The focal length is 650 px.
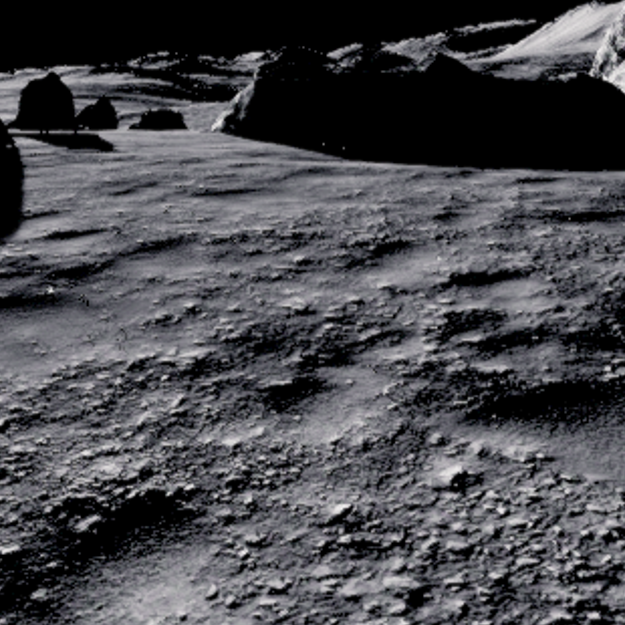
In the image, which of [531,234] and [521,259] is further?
[531,234]

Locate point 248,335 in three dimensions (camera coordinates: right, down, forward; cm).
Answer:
(-45, 18, 438)

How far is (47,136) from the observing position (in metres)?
15.7

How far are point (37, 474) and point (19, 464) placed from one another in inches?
5.9

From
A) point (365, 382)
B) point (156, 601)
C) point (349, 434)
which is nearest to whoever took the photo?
point (156, 601)

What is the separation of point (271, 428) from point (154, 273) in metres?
2.73

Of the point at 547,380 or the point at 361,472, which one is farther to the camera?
the point at 547,380

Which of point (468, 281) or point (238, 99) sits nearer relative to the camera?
point (468, 281)

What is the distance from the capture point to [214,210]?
7584 millimetres

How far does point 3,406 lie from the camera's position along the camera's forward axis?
3482mm

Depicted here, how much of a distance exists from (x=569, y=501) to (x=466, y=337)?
5.49ft

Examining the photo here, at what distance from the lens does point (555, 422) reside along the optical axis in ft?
11.0

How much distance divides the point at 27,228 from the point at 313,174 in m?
4.16

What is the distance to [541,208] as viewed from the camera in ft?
24.6

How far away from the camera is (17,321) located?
463 centimetres

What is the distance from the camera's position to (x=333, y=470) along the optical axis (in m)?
2.93

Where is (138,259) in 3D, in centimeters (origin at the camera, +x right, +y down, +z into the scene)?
(-162, -47, 592)

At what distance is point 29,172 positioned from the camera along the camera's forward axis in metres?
10.1

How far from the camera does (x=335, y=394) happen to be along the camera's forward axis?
361cm

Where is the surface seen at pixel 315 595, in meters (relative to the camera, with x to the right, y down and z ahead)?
(0.01, 1.02, 2.21)

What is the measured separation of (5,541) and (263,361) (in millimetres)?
1938

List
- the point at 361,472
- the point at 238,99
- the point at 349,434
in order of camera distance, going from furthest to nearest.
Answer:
1. the point at 238,99
2. the point at 349,434
3. the point at 361,472

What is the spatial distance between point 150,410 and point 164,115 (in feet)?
131
